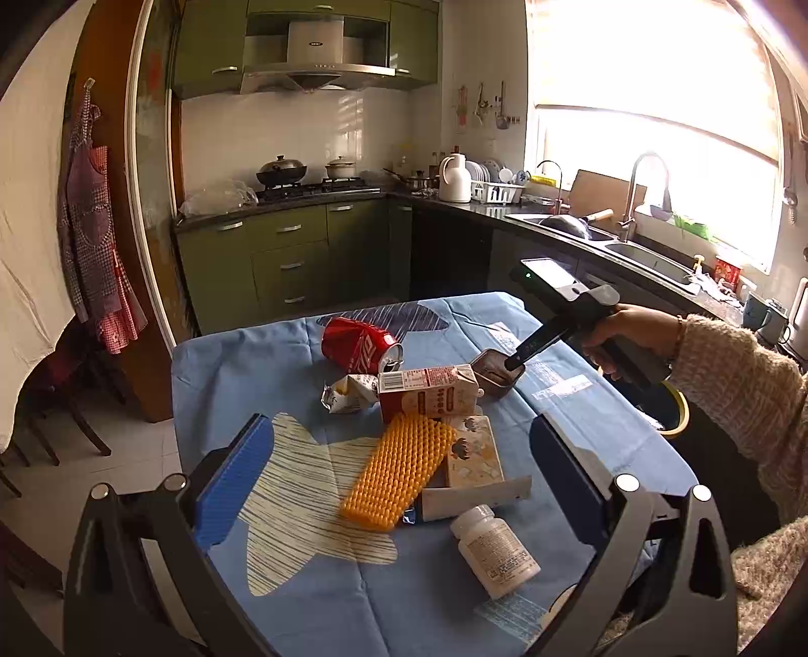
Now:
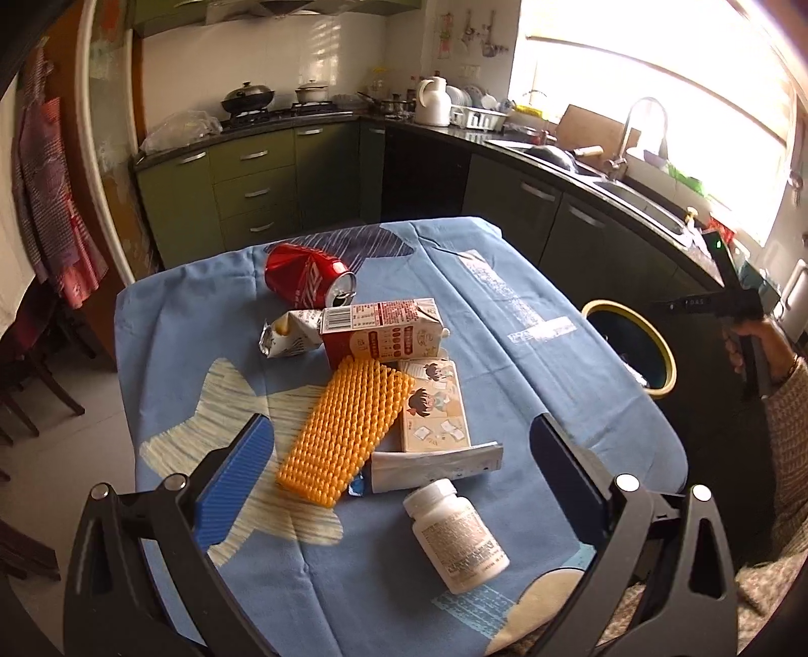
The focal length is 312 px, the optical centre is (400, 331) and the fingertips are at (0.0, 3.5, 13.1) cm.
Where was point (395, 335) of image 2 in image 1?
[439, 394]
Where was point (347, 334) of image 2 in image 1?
[400, 394]
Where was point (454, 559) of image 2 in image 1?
[495, 565]
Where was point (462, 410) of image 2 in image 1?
[496, 454]
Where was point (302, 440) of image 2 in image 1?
[364, 478]
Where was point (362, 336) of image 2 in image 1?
[412, 396]
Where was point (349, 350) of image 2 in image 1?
[400, 408]
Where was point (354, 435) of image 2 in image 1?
[409, 472]
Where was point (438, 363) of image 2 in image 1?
[474, 417]
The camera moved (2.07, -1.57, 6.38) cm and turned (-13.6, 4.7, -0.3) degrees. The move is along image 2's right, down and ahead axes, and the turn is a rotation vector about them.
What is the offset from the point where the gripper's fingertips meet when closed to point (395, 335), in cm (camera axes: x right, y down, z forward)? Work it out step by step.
In image 1: (439, 394)
Lens distortion: too large to triangulate
Estimated depth ~ 29.6 cm
Right of the camera = (x - centre x) * depth / focal length = (395 - 400) * 29.6 / 312 = -0.5 cm
Down from the camera = (y - centre y) * depth / focal length = (335 - 331) * 29.6 / 312 = 0.4 cm
Offset = (right, down, depth) - fingertips = (-0.5, 0.4, 29.6) - (0.0, 3.5, 13.1) = (-0.5, -3.1, 16.5) cm
Between the fingers? no
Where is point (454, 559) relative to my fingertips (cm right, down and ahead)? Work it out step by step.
In image 1: (495, 565)
Lens distortion: too large to triangulate
Estimated depth ~ 16.0 cm
Right of the camera ~ 3.5 cm
Down from the camera ~ 14.8 cm
Offset = (right, down, depth) - fingertips = (3.5, 14.8, 16.0) - (0.0, 3.5, 13.1) = (3.5, 11.3, 2.9) cm
Between the fingers? no
